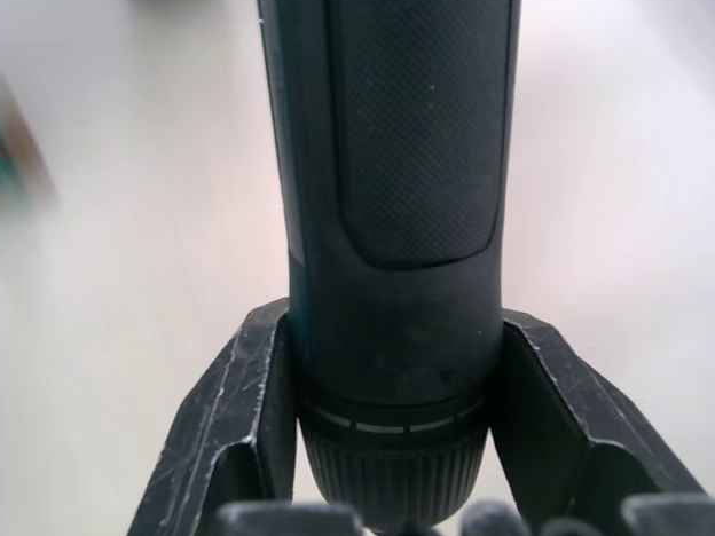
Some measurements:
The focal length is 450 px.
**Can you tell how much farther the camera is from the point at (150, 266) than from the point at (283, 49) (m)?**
0.117 metres.

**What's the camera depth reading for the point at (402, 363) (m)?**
0.068 metres.

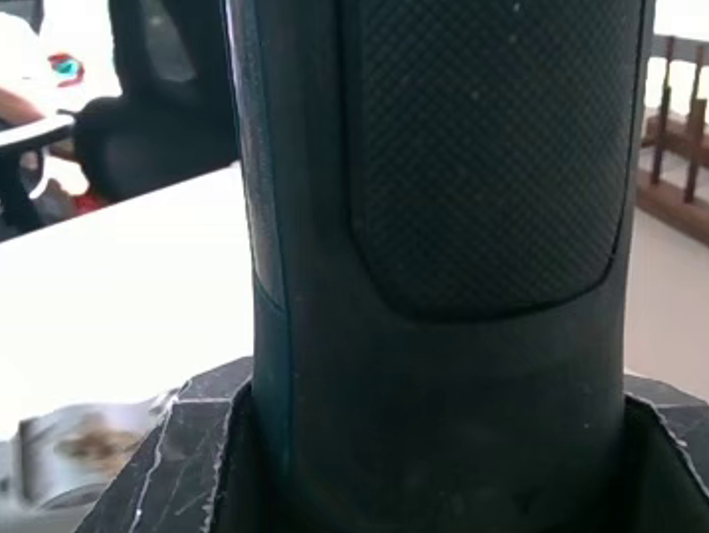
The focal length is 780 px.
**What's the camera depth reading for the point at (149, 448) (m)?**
0.073 metres.

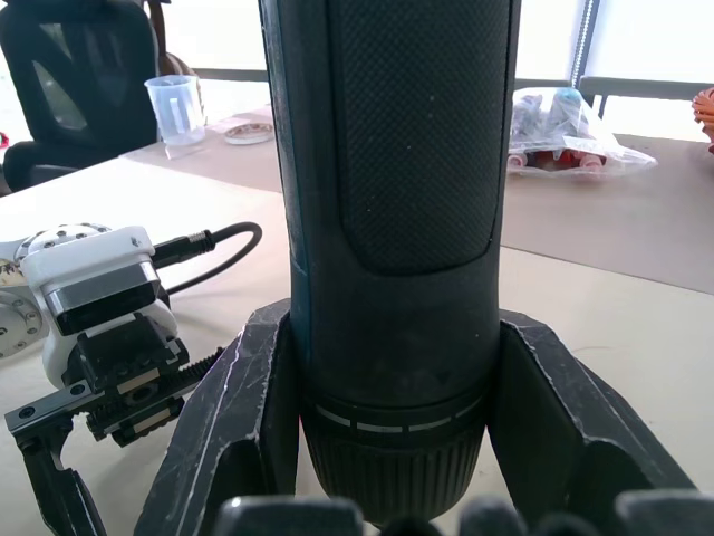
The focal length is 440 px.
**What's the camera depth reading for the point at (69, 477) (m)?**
0.171 metres.

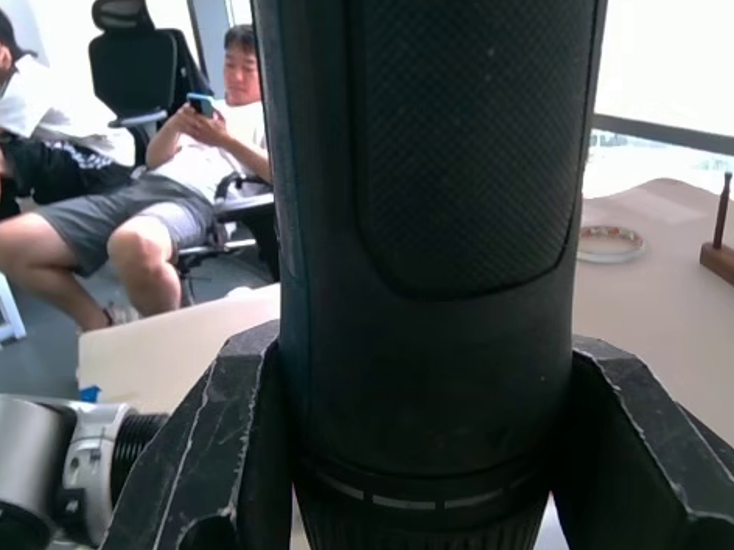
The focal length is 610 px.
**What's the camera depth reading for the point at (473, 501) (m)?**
0.076 metres.

